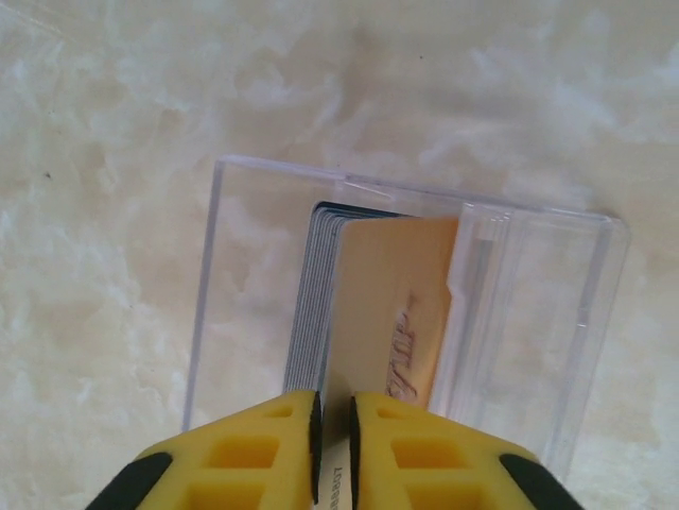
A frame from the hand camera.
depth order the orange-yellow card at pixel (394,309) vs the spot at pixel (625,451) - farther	The spot at pixel (625,451).
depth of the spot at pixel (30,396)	23.9 centimeters.
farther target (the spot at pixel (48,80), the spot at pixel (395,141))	The spot at pixel (48,80).
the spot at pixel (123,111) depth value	20.1 centimeters.
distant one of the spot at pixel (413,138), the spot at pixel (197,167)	The spot at pixel (197,167).
